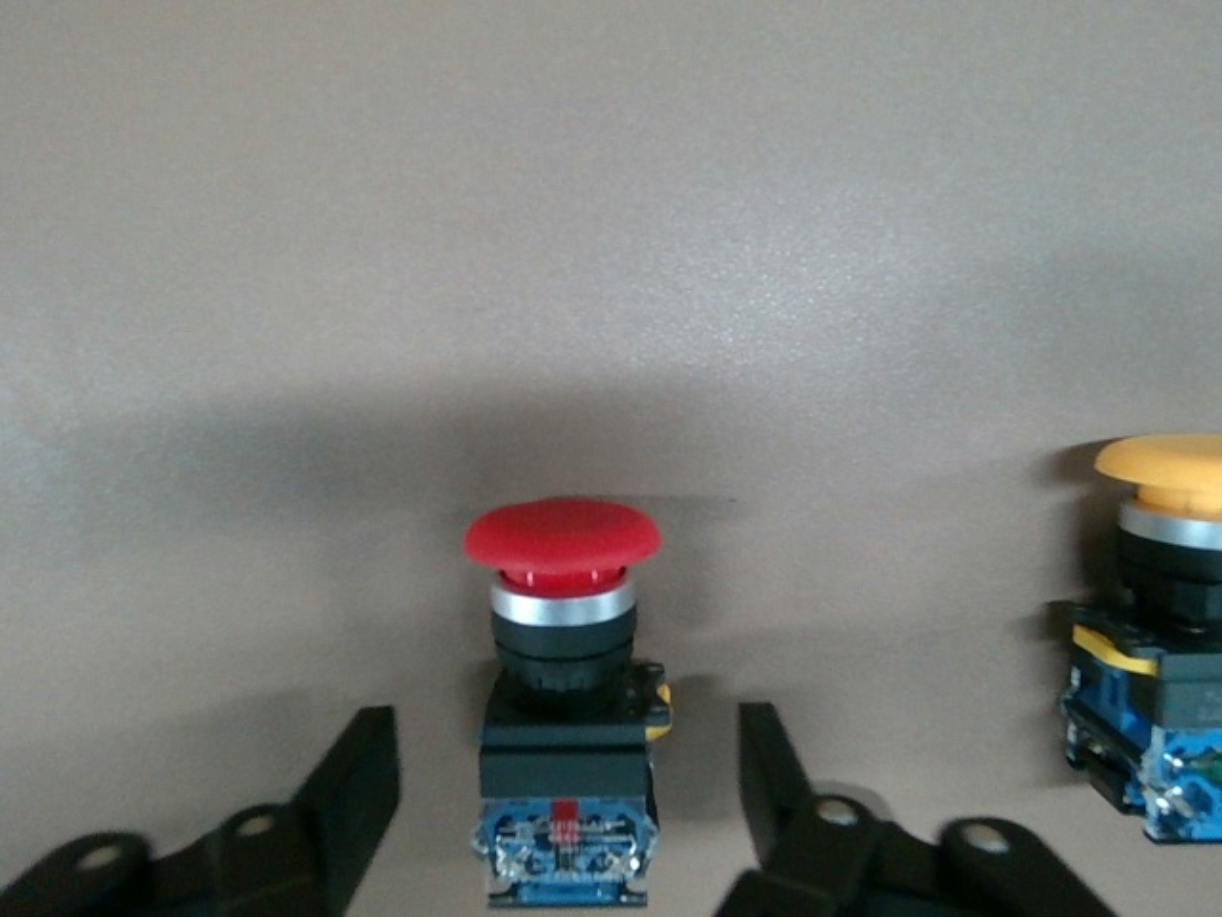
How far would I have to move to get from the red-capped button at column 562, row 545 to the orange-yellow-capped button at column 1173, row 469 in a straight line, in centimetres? 11.8 cm or so.
